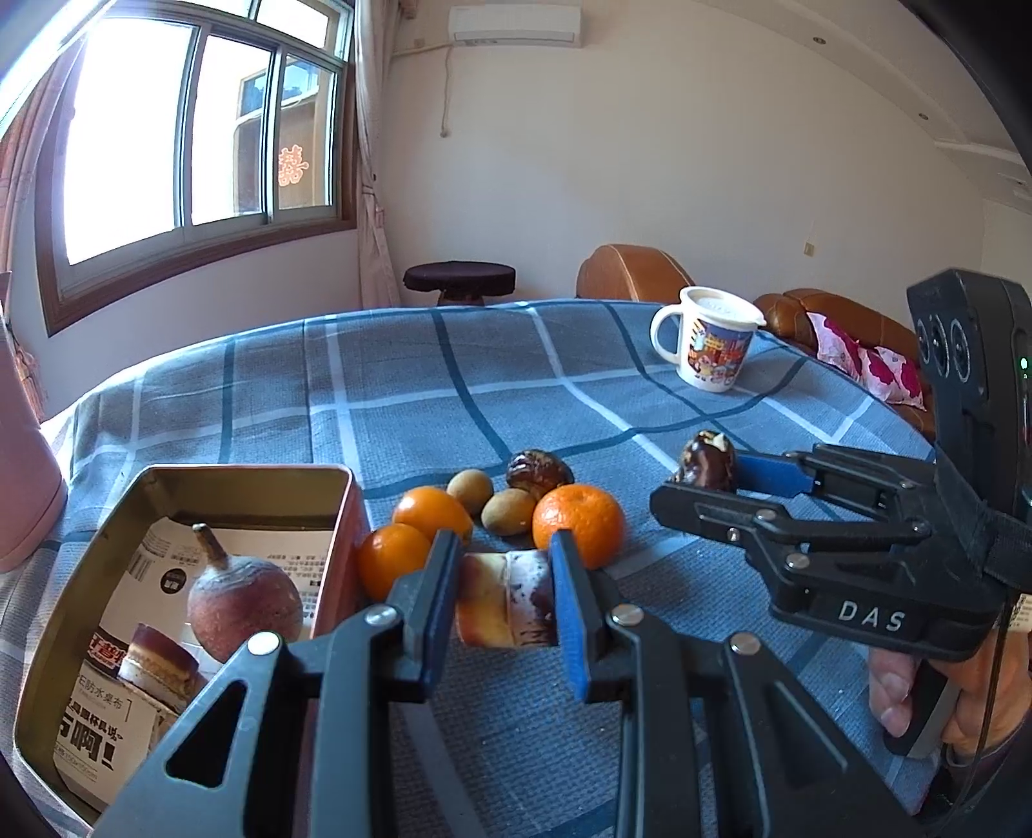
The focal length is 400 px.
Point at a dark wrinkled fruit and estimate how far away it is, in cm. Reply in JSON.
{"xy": [535, 469], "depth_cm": 21.3}
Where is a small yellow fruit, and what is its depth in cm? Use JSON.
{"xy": [507, 516], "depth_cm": 20.3}
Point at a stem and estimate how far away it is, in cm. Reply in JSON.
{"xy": [217, 557], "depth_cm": 12.3}
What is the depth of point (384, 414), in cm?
30.5
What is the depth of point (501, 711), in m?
0.127
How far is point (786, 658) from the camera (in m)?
0.137
